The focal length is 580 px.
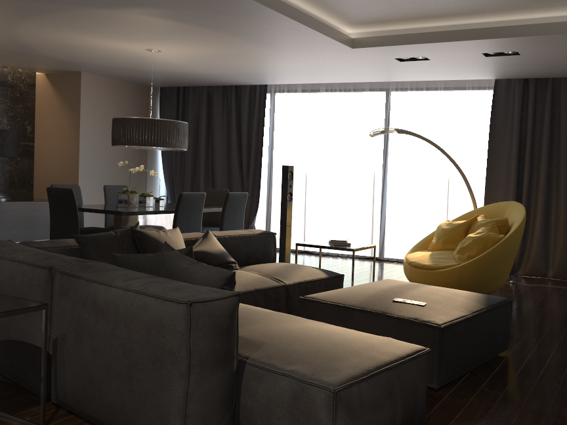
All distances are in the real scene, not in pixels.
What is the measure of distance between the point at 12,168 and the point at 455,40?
21.5 feet

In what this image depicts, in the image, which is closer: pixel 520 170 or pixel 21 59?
pixel 520 170

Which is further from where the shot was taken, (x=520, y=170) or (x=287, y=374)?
(x=520, y=170)

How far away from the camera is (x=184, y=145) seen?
661 cm

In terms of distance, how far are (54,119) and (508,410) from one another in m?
7.70

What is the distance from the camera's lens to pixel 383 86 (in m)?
8.16

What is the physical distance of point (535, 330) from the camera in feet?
14.6

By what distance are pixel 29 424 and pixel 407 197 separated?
20.0ft

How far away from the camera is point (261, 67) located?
283 inches

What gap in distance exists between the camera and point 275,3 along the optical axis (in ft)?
15.4

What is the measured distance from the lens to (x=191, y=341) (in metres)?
2.27

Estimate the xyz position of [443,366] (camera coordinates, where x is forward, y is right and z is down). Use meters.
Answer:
(3.14, 0.88, 0.86)

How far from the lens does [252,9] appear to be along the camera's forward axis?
4.71 m

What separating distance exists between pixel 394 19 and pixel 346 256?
4109 mm

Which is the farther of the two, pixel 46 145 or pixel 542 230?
pixel 46 145

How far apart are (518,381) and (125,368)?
7.31ft

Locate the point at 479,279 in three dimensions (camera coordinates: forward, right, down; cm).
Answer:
(506, 177, 61)

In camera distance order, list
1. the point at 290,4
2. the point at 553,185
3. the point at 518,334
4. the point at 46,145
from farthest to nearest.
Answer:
1. the point at 46,145
2. the point at 553,185
3. the point at 290,4
4. the point at 518,334

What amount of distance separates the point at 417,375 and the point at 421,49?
3.98 metres

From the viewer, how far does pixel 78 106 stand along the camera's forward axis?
848 centimetres

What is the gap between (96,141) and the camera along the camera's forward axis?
344 inches

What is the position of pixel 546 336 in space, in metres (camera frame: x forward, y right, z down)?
(4.31, 2.05, 0.97)

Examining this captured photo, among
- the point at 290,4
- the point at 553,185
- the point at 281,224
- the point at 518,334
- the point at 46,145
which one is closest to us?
the point at 518,334
